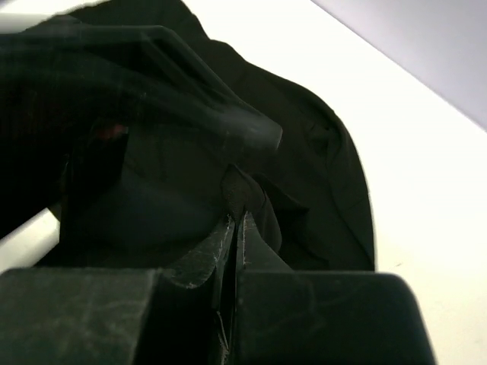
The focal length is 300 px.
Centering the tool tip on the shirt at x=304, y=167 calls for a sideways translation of nine centimetres right.
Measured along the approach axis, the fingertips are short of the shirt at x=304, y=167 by twenty-three centimetres.
